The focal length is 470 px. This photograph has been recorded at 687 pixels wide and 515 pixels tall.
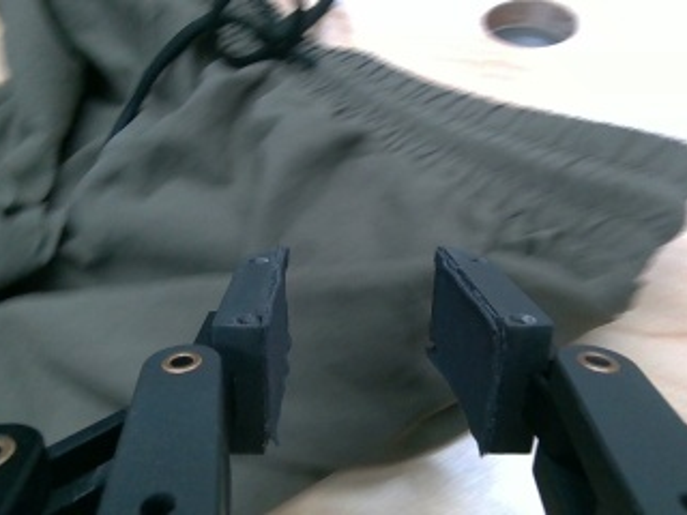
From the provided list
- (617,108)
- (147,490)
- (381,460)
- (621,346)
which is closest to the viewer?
(147,490)

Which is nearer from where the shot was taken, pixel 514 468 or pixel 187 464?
pixel 187 464

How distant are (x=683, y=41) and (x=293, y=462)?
0.28 m

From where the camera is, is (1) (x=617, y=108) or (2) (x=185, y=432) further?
(1) (x=617, y=108)

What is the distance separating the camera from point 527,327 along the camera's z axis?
70 mm

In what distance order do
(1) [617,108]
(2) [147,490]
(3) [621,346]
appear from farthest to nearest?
(1) [617,108], (3) [621,346], (2) [147,490]

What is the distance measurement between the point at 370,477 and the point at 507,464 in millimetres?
40

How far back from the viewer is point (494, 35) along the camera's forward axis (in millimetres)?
261

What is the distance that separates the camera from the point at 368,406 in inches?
4.28

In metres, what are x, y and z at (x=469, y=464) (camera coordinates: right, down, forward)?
(0.037, 0.061, 0.138)

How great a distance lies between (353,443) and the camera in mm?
107

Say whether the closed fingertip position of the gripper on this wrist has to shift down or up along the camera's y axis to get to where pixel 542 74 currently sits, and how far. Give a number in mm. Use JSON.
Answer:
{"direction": "up", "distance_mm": 98}

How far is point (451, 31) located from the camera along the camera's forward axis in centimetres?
26.5

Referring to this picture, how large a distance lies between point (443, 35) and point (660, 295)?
0.18 m

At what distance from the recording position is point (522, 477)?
136mm

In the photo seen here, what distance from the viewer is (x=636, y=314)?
161 mm

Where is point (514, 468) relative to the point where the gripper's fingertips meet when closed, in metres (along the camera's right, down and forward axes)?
(0.046, 0.055, 0.025)

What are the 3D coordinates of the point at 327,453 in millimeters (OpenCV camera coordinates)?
(-4, 45, 107)

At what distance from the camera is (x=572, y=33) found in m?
0.26

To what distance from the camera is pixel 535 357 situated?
71 millimetres

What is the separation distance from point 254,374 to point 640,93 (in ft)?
0.77

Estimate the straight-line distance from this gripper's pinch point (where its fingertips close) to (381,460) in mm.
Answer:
43

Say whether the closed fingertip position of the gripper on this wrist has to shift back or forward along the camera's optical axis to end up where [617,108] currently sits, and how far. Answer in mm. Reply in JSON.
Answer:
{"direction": "forward", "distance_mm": 105}

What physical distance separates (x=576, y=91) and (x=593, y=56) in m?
0.03

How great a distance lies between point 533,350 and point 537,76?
0.681ft

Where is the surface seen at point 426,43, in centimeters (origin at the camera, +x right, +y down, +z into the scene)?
(4.6, -11.9, 26.0)

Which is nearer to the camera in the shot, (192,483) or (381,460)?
(192,483)
